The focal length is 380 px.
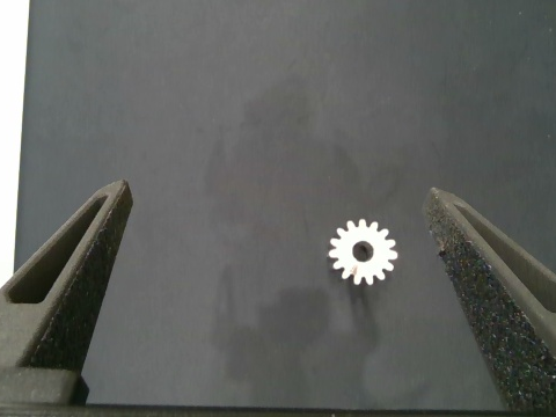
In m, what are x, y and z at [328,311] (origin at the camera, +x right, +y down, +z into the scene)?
(0.041, 0.086, 0.319)

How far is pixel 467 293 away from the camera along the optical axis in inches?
4.17

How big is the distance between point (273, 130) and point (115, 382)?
26.6 centimetres

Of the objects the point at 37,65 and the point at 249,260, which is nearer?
the point at 249,260

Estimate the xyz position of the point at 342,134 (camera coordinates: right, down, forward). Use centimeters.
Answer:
(5.8, -6.7, 34.9)

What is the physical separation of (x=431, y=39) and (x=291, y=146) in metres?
0.167

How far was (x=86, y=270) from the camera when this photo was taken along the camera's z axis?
86 mm

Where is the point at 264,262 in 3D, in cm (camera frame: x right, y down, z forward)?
(-1.2, 4.7, 32.9)

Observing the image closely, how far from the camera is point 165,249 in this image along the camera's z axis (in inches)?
13.19

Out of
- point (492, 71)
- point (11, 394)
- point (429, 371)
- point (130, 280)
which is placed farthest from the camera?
point (492, 71)

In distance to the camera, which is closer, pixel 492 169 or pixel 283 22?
pixel 492 169

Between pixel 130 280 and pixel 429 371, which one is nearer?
pixel 429 371

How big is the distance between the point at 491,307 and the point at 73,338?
97 mm

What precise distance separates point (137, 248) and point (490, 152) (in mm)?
324

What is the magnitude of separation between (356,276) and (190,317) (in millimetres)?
146

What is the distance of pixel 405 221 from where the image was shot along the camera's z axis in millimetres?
331

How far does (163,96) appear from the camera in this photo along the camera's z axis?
0.364m

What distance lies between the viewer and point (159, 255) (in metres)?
0.334

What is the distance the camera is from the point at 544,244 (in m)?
0.323

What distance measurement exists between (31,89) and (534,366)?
17.86 inches

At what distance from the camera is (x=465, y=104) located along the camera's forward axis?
35.0 cm

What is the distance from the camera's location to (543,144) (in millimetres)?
339

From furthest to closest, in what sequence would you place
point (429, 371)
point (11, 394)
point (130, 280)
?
point (130, 280) > point (429, 371) > point (11, 394)
